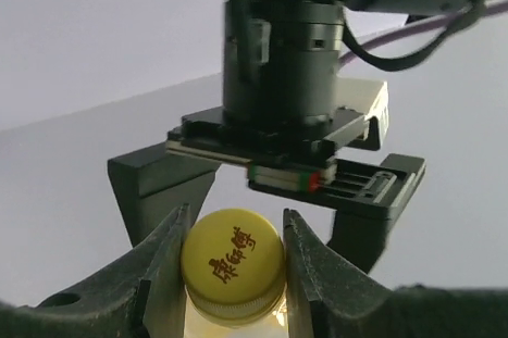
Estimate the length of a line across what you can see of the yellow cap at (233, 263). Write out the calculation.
True size: about 3.3 cm
Opposite edges: (233, 209), (233, 324)
Size in the image = 324 - 209 = 115 px
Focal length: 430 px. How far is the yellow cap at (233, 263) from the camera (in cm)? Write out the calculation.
Distance = focal length * true size / size in the image = 430 * 3.3 / 115 = 12.3 cm
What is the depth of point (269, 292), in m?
0.118
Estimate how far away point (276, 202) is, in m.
0.786
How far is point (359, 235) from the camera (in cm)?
19.3
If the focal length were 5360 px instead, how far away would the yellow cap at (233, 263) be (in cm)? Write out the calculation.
Distance = focal length * true size / size in the image = 5360 * 3.3 / 115 = 153.8 cm
